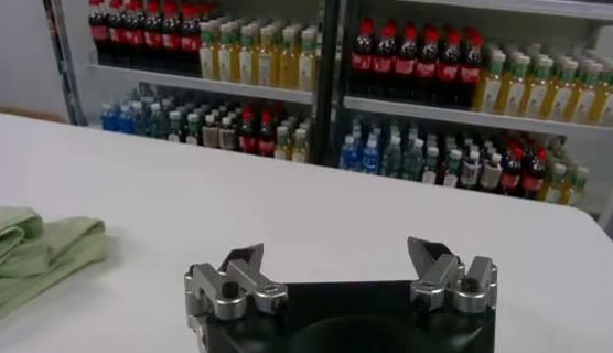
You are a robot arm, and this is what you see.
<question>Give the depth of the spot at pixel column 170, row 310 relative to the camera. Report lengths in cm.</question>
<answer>Estimated at 32.9 cm.</answer>
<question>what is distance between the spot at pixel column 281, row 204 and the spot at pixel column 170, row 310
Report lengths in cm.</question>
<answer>They're about 19.7 cm apart.</answer>
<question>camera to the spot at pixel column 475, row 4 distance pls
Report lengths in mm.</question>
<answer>I'd say 1075 mm.</answer>
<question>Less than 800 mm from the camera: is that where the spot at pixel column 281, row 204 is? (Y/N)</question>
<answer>Y.</answer>
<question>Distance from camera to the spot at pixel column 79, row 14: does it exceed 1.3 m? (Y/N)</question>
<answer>Y.</answer>
